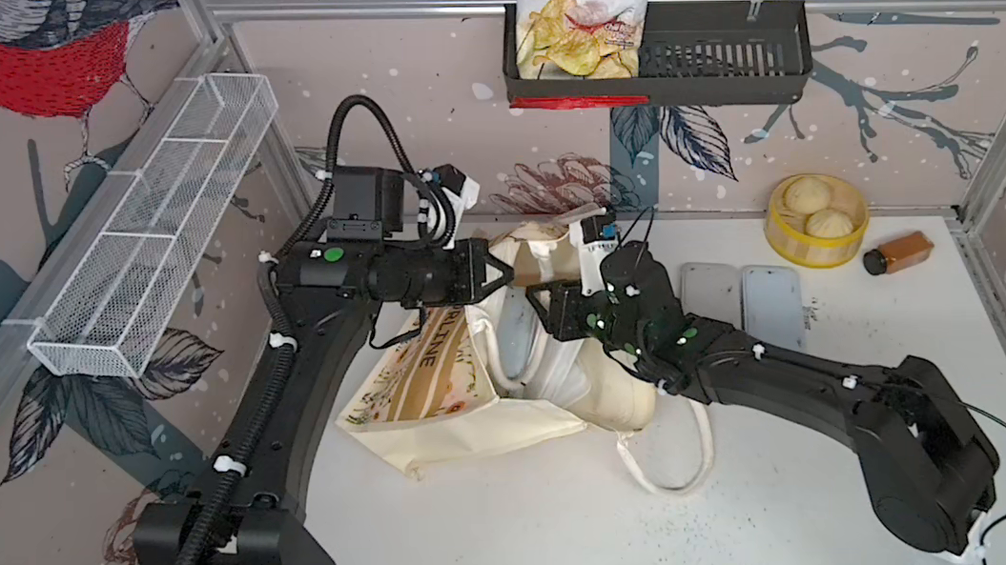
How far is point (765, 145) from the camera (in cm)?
118.0
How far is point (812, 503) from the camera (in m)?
0.895
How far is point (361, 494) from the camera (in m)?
0.909
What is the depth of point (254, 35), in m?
1.002
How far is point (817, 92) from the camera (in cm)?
109.8
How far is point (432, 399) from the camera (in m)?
0.802
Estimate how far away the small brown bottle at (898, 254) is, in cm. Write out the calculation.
Real span ≈ 12.7 cm
Edge pixels: (862, 265), (933, 243)
Apparent span = √((933 − 862)² + (265 − 243)²) = 74 px
Focal length ≈ 690 px
Distance = focal length × real span / apparent span = 690 × 12.7 / 74 = 118.4 cm
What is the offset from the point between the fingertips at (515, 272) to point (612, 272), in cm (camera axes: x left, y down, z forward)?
-11.1, 0.1, -8.1
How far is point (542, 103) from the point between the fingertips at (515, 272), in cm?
27.4
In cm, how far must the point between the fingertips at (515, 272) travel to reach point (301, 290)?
28.5
